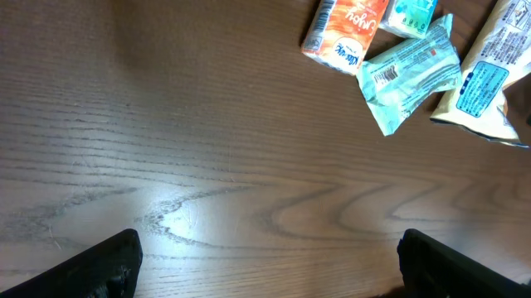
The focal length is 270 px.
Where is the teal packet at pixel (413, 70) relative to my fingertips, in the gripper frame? right: 0.145 m, up: 0.026 m and forward: 0.202 m
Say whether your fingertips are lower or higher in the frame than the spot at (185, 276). higher
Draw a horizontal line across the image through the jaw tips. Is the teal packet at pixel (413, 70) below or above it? above
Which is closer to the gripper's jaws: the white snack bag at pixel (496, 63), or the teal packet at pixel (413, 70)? teal packet
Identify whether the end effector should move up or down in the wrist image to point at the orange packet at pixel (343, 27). up
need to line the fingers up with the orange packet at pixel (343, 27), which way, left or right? right
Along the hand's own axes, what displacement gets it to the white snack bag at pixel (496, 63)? right: 0.264 m, up: 0.027 m and forward: 0.249 m
